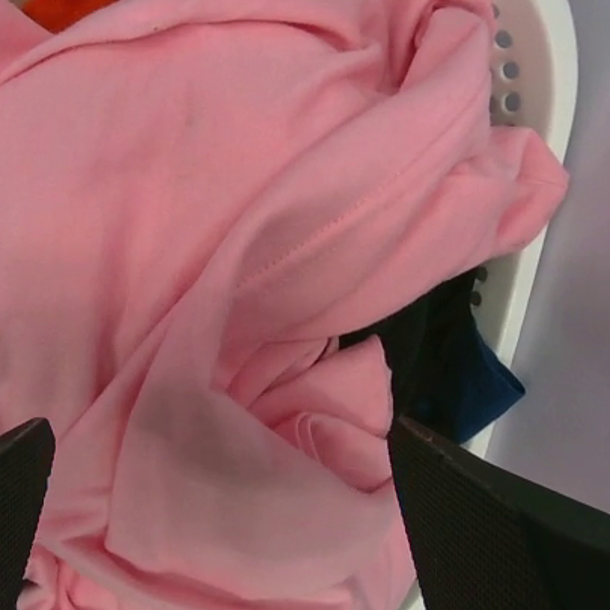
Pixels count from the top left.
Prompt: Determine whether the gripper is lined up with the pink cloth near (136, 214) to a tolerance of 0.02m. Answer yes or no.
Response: No

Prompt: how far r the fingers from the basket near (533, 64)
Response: About 17.6cm from the basket near (533, 64).

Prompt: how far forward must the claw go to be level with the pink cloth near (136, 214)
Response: Approx. 5.6cm.

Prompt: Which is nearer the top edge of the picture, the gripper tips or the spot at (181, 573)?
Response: The gripper tips are closer to the top edge than the spot at (181, 573).

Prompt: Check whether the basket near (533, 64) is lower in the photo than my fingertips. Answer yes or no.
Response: No.

